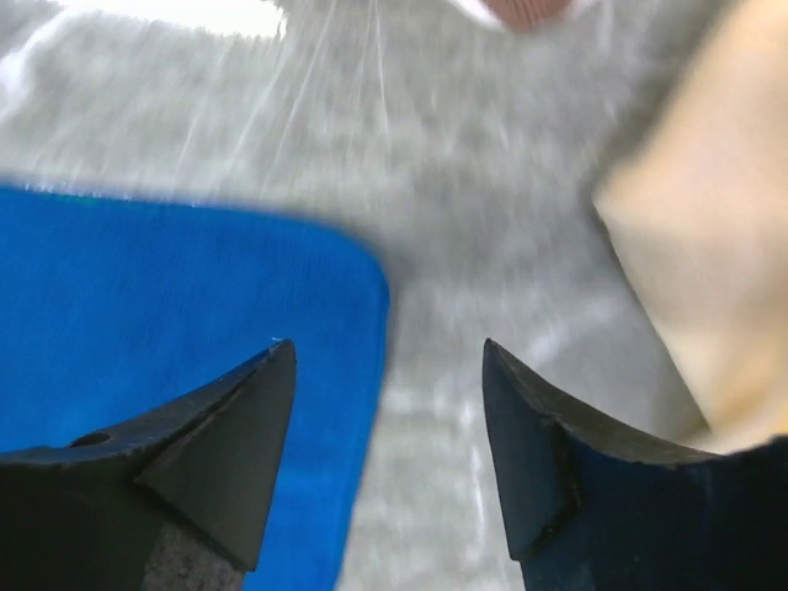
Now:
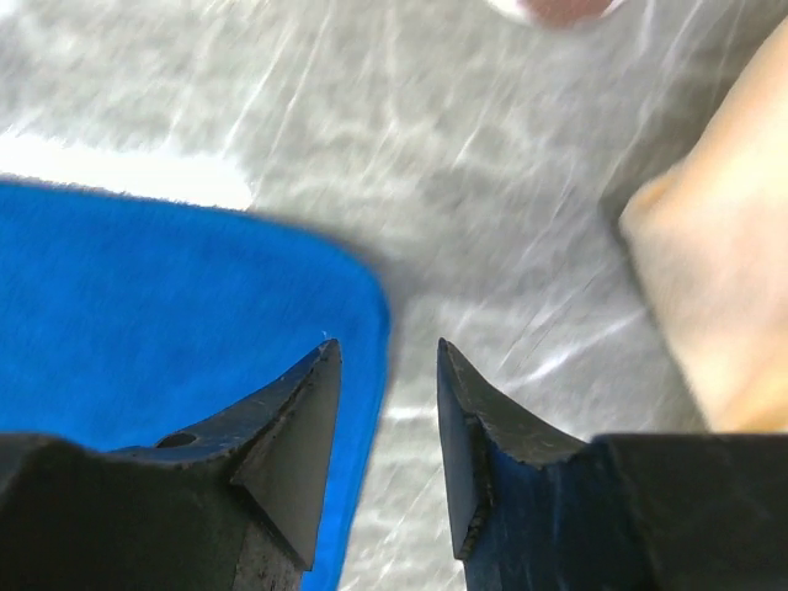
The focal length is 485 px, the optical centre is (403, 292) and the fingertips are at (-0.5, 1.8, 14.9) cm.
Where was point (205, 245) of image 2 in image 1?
[208, 238]
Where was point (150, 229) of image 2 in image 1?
[154, 225]
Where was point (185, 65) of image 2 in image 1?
[202, 77]
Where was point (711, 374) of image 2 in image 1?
[699, 359]
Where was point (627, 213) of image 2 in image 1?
[603, 201]
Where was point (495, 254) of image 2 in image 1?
[483, 241]
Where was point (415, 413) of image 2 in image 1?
[414, 395]
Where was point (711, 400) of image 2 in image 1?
[701, 383]
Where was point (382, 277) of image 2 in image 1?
[381, 264]
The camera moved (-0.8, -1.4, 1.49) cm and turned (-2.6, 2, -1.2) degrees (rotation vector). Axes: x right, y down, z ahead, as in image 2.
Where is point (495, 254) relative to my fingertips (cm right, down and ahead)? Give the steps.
Match in image 1: (483, 241)
Lens distortion: small
With the camera's turn undone = (483, 241) rotated by (2.6, -2, 1.2) degrees = (467, 220)
Shift in y = 220 - 254 = -34 px
Pixels from centre = 220 - 292 = -72 px
Depth = (focal length · move down - pixels from centre · move ahead) / shift = (485 · (-1.4) - (-72) · 1.49) / (-34) = (-679 - (-107.28)) / (-34) = -571.72 / (-34) = 16.8 cm
Right of the camera = (x - centre x) · depth / focal length = (495 - 403) · 16.8 / 485 = 3.2 cm
Down from the camera = (y - centre y) · depth / focal length = (254 - 292) · 16.8 / 485 = -1.3 cm
From the fingertips = (right, down, depth) - fingertips = (3.2, -1.3, 16.8) - (-0.5, 1.8, 14.9) = (3.7, -3.1, 1.9) cm
Between the fingers? no
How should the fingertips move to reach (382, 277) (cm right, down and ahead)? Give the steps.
Match in image 1: (381, 264)
Lens distortion: small
With the camera's turn undone = (381, 264) rotated by (2.6, -2, 1.2) degrees = (365, 241)
Shift in y = 241 - 277 = -36 px
Pixels from centre = 241 - 292 = -51 px
Depth = (focal length · move down - pixels from centre · move ahead) / shift = (485 · (-1.4) - (-51) · 1.49) / (-36) = (-679 - (-75.99)) / (-36) = -603.01 / (-36) = 16.8 cm
Right of the camera = (x - centre x) · depth / focal length = (382 - 403) · 16.8 / 485 = -0.7 cm
Down from the camera = (y - centre y) · depth / focal length = (277 - 292) · 16.8 / 485 = -0.5 cm
From the fingertips = (right, down, depth) - fingertips = (-0.7, -0.5, 16.8) - (-0.5, 1.8, 14.9) = (-0.2, -2.3, 1.9) cm
Between the fingers? no
